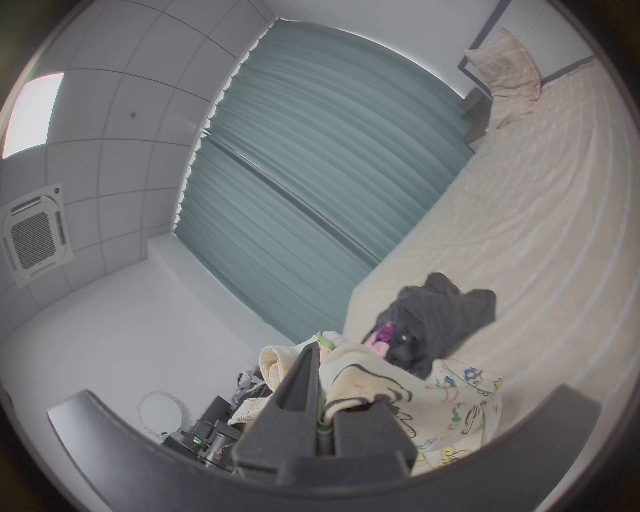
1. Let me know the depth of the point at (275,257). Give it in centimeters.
I'd estimate 183.0 centimeters.
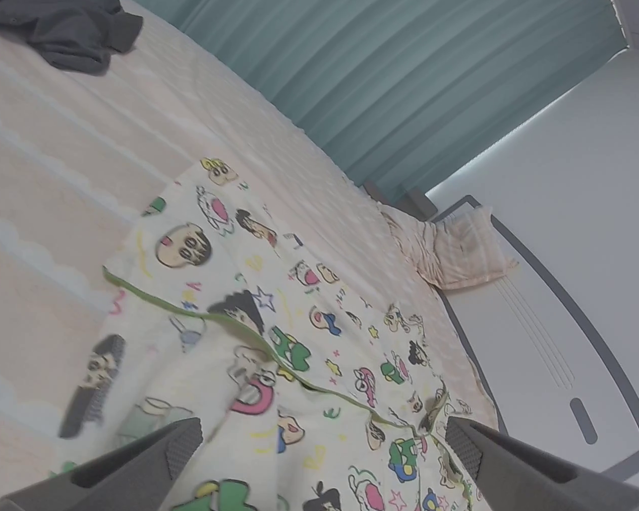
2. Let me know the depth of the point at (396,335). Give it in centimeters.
I'd estimate 41.3 centimeters.
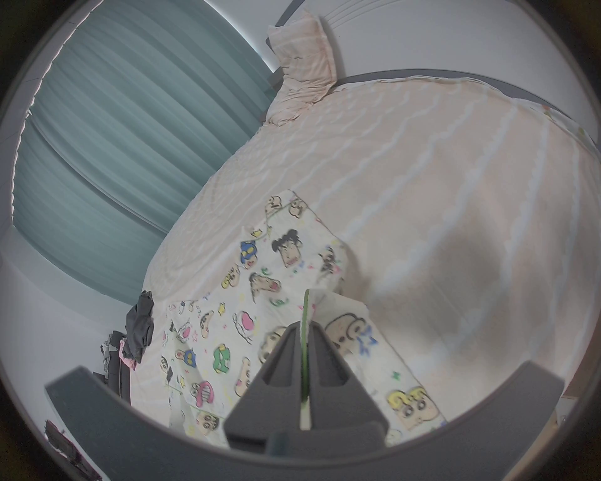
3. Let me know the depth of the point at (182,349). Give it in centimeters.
I'd estimate 25.5 centimeters.
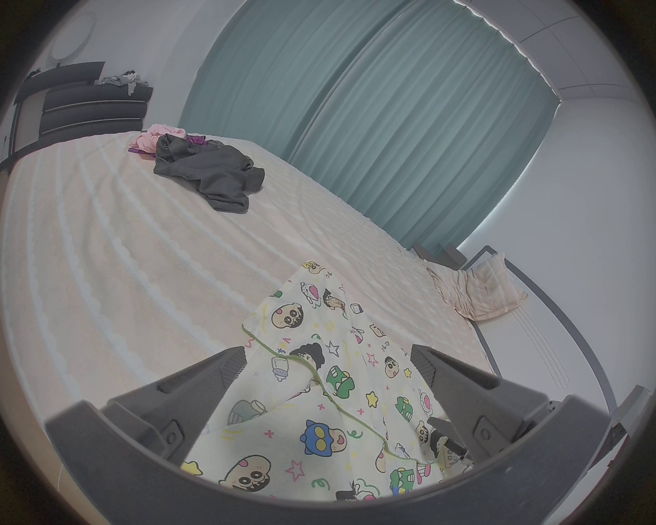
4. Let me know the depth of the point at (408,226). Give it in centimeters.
I'd estimate 146.9 centimeters.
